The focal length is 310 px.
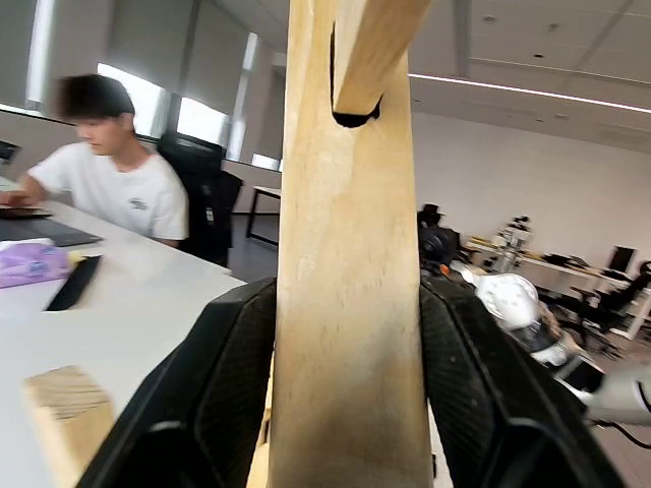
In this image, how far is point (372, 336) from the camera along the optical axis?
0.08m

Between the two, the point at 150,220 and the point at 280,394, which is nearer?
the point at 280,394

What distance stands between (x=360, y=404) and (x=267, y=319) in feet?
0.10

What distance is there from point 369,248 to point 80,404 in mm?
138

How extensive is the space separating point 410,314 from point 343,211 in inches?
1.31

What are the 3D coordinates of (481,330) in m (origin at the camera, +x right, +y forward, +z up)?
(0.030, 0.063, -0.014)

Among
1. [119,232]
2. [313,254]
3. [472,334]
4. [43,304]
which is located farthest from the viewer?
[119,232]

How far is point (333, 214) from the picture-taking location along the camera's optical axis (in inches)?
3.34

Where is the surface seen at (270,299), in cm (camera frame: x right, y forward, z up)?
(-1.7, 8.2, -1.0)

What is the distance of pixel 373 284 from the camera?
81 millimetres

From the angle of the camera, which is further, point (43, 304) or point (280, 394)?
point (43, 304)

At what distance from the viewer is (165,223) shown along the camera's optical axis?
3.413 feet

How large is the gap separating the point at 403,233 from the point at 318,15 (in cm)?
6.7

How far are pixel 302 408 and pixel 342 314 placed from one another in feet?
0.08

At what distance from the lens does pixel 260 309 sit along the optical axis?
76mm

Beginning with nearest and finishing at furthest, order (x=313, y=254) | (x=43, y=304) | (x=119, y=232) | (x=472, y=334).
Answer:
(x=472, y=334) < (x=313, y=254) < (x=43, y=304) < (x=119, y=232)

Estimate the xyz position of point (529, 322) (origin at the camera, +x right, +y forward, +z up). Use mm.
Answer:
(229, 363, -69)

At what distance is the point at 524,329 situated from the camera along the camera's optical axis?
1.195 ft

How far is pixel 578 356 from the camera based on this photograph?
0.36 meters

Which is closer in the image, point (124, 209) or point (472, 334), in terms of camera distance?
point (472, 334)

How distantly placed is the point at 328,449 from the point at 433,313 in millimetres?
42

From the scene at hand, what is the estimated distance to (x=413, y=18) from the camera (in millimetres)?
54

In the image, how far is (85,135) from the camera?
0.88 m
